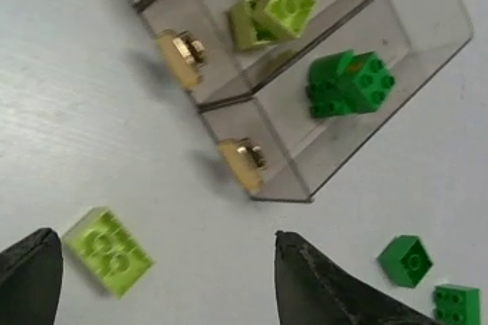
Imagine showing someone this image flipped left-to-right; which object would they see farther left, the lime-green brick located at (x=101, y=242) or the dark green lego located at (x=404, y=260)?
=> the dark green lego
Which direction of camera yaw, left or right, would take the dark green lego located at (x=404, y=260) farther from the middle of the image?
=> left
